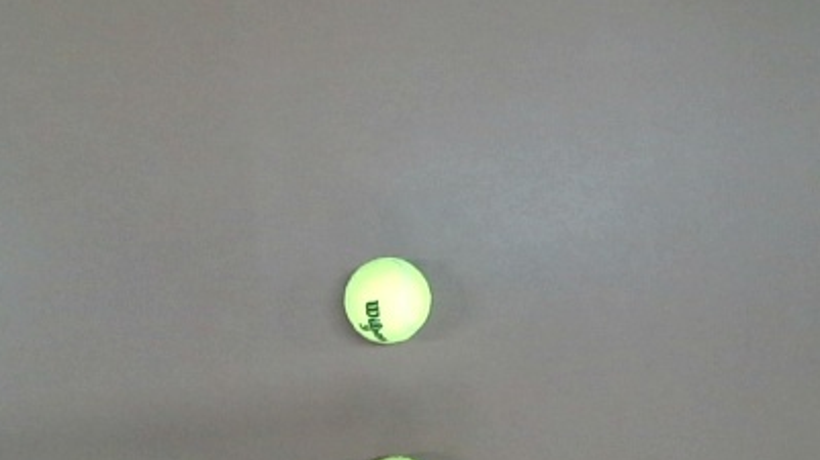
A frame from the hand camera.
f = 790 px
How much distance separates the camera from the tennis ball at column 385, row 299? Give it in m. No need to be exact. About 0.60 m
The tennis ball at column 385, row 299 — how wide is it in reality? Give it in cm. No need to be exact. About 7 cm
